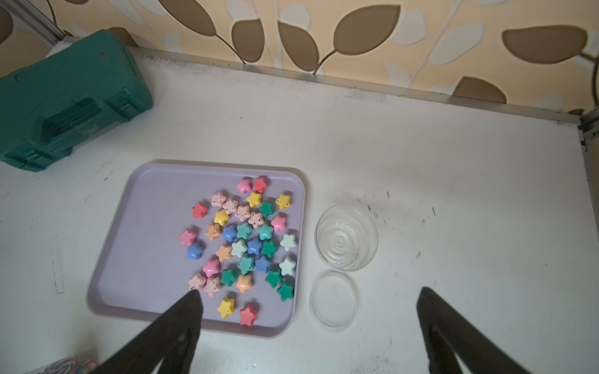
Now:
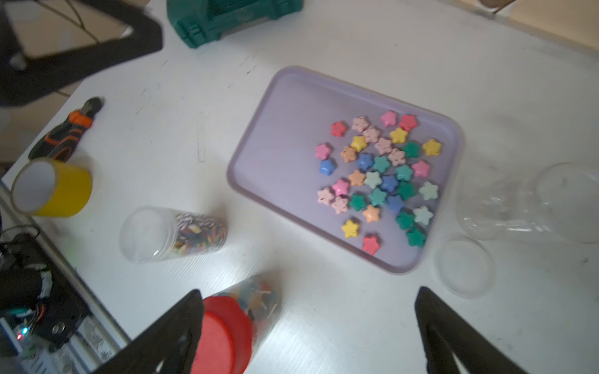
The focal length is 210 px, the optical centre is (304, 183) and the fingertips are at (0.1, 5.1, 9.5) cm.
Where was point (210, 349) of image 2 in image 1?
out of view
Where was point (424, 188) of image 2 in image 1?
[283, 240]
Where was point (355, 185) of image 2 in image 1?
[223, 260]
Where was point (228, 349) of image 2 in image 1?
out of view
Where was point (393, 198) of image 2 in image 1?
[259, 260]
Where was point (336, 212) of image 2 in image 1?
[209, 295]
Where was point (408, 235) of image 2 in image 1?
[279, 291]
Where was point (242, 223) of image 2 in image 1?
[113, 347]
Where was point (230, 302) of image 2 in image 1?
out of view
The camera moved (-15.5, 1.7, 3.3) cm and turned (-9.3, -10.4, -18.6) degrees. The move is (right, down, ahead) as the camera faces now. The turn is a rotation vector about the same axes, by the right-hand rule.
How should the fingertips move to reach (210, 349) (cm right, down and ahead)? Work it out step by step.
In image 1: out of view, so can't triangulate
Depth by eye ~ 17.4 cm
Right of the camera ~ -7.8 cm
Down from the camera ~ 12.9 cm
From the fingertips = (right, down, depth) - fingertips = (-7.8, 12.9, 17.4) - (0.1, 5.1, 9.5) = (-7.9, 7.8, 7.9) cm
If I closed now, would that point be between the fingertips? no
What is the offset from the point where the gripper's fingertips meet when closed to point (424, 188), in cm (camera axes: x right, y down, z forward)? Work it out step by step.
In image 1: (283, 240)
Lens distortion: small
Corrected for the turn = (283, 240) rotated by (9.3, 10.4, 18.6) degrees = (310, 202)
Parallax in x = 310 - 424 = -114 px
Pixels from centre = 310 - 304 = 6 px
Depth = (focal length * move right - pixels from centre * move ahead) / parallax = (210 * (-15.5) - 6 * 3.3) / (-114) = (-3255 - 19.8) / (-114) = -3274.8 / (-114) = 28.7 cm
Right of the camera = (x - centre x) * depth / focal length = (424 - 304) * 28.7 / 210 = 16.4 cm
Down from the camera = (y - centre y) * depth / focal length = (188 - 183) * 28.7 / 210 = 0.7 cm
From the fingertips = (right, down, depth) - fingertips = (16.4, 0.7, 28.7) - (0.1, 5.1, 9.5) = (16.3, -4.4, 19.2) cm
If I closed now, would that point be between the fingertips? no
